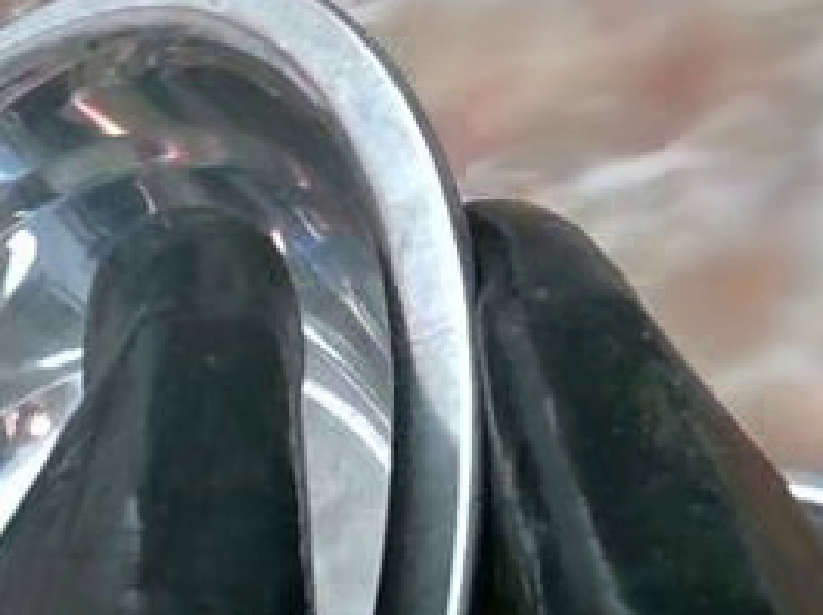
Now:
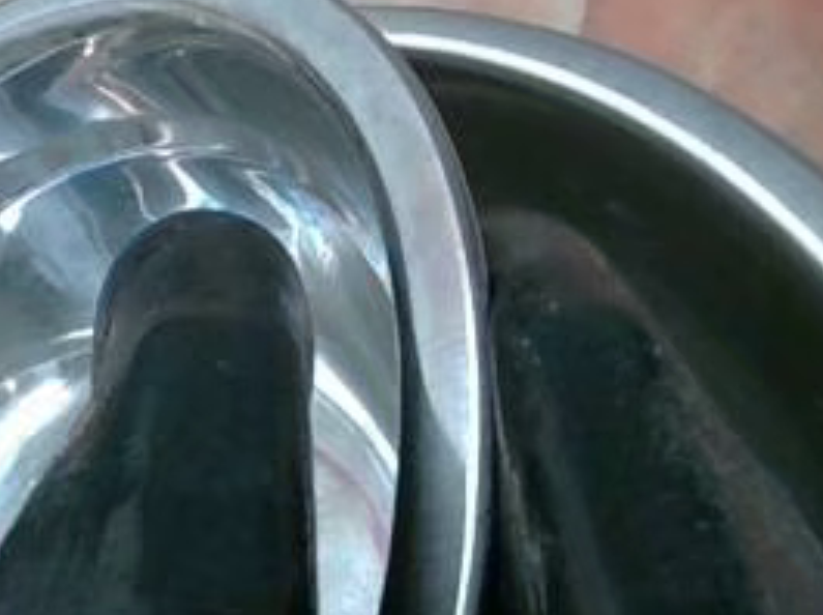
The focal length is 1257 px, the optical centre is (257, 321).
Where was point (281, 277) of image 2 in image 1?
on the gripper
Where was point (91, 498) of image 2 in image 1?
on the gripper
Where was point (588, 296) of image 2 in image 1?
on the gripper
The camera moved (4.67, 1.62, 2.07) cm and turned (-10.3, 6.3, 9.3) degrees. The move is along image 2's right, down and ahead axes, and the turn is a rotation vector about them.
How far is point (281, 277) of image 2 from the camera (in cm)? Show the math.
Same point in image 1: it moves with the camera, so can't triangulate
Estimated depth ~ 9.2 cm
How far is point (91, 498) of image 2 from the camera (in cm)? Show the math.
Same point in image 1: it moves with the camera, so can't triangulate
Estimated depth ~ 6.6 cm
